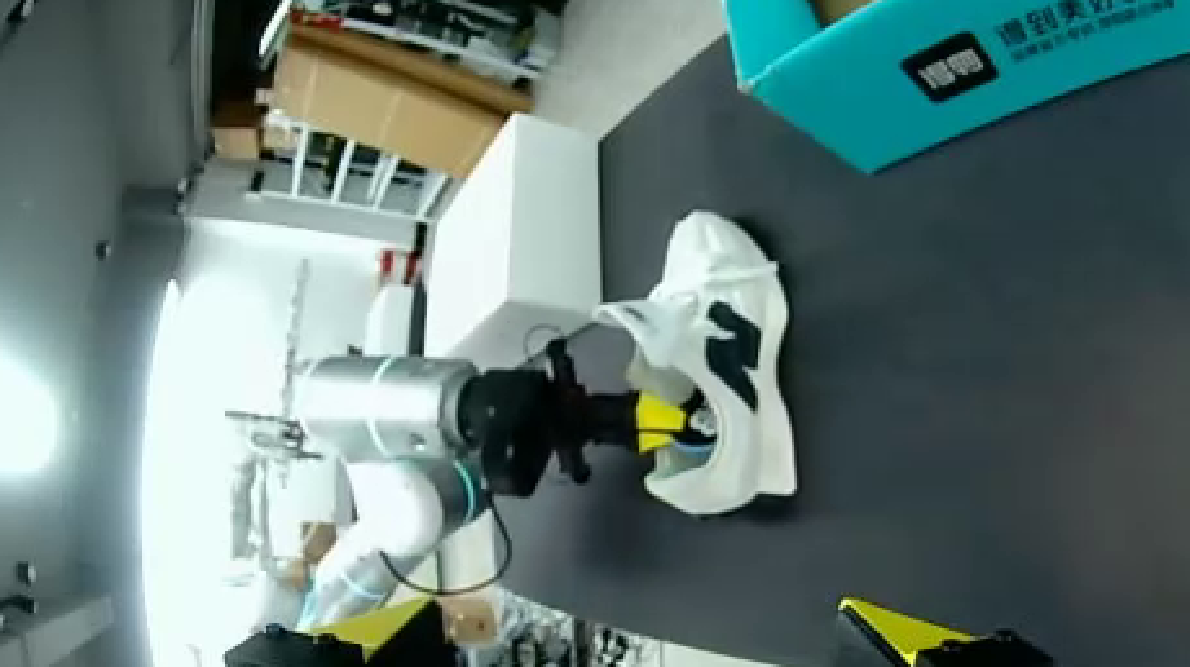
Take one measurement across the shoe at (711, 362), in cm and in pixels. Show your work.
Physical span ≈ 13.5 cm
Opposite edges: (632, 384), (780, 343)
Span in pixels = √((780 − 632)² + (384 − 343)²) = 154 px
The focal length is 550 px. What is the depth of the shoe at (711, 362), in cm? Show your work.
Depth = focal length × physical span ÷ span in pixels = 550 × 13.5 ÷ 154 = 48.2 cm
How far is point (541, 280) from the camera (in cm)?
66.8
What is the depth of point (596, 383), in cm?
72.3
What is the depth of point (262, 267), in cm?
396.8
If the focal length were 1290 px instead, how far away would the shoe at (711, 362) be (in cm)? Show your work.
Depth = focal length × physical span ÷ span in pixels = 1290 × 13.5 ÷ 154 = 113.1 cm
